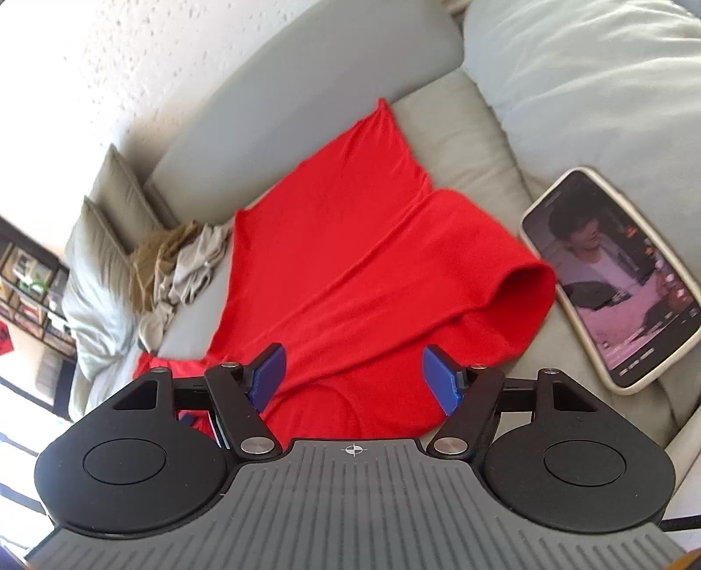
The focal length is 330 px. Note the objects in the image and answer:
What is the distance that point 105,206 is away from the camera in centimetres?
77.3

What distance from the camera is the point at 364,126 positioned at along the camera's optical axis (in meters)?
0.518

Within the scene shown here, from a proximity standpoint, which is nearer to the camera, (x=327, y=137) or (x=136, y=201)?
(x=327, y=137)

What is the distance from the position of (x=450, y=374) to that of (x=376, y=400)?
0.453 feet

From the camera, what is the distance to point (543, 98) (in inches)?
9.53

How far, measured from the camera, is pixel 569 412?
0.062 m

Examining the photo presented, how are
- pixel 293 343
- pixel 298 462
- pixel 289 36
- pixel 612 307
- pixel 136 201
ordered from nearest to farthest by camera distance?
pixel 298 462
pixel 612 307
pixel 293 343
pixel 289 36
pixel 136 201

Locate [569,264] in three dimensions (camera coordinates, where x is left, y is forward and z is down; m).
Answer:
(-0.146, 0.193, -0.009)

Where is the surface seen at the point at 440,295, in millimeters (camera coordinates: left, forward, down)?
(-62, 244, 14)

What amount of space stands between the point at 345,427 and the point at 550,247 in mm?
204

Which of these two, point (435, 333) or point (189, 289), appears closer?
point (435, 333)

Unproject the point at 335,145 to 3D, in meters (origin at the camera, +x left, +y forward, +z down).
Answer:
(0.041, 0.550, -0.235)

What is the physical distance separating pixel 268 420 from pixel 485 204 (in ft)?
0.959

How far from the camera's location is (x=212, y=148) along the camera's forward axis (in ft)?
2.265

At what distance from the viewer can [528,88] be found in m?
0.265

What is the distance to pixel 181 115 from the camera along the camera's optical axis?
0.736 m

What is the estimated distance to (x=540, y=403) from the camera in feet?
0.230

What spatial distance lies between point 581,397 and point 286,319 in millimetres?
329

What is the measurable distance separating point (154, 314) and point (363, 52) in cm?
77.7

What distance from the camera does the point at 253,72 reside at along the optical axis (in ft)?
1.829

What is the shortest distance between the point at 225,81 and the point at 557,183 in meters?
0.787

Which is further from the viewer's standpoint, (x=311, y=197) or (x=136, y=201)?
(x=136, y=201)

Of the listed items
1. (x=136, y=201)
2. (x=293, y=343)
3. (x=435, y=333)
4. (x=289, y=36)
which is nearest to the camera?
(x=435, y=333)
